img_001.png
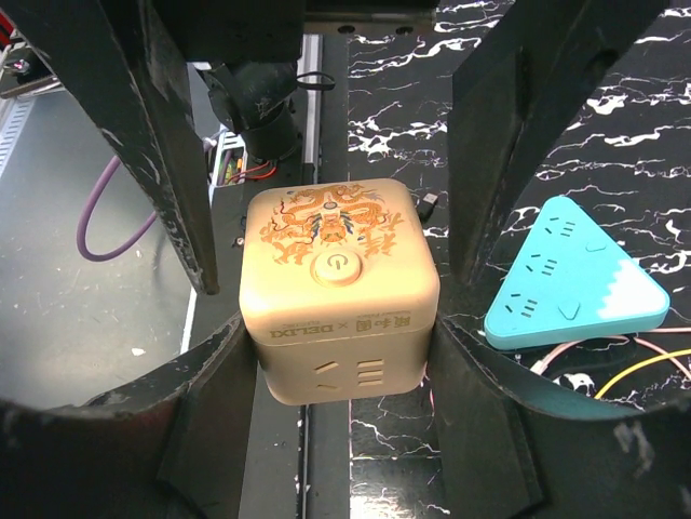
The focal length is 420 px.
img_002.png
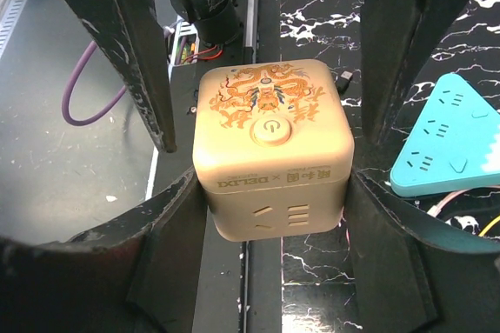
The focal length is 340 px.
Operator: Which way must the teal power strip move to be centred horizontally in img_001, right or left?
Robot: left
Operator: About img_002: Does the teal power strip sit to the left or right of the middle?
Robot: right
